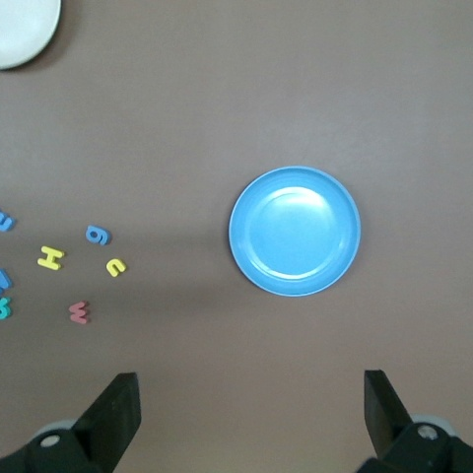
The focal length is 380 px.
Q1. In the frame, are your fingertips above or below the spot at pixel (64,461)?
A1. Above.

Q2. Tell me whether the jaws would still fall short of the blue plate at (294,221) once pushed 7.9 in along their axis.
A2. Yes.

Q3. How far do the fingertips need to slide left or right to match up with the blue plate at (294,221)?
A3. Right: 0.040 m.

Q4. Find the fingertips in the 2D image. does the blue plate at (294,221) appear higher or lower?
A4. Higher.

